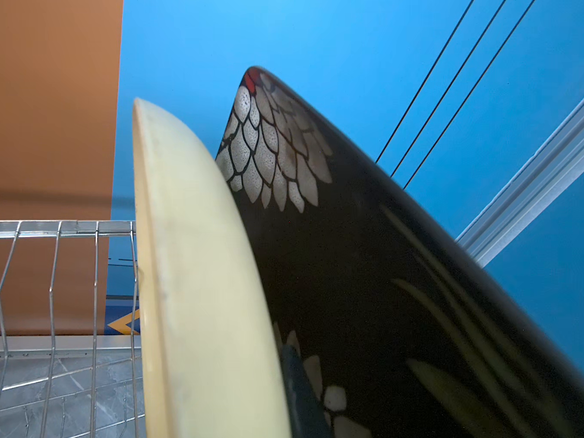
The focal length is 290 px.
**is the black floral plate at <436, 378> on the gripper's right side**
yes

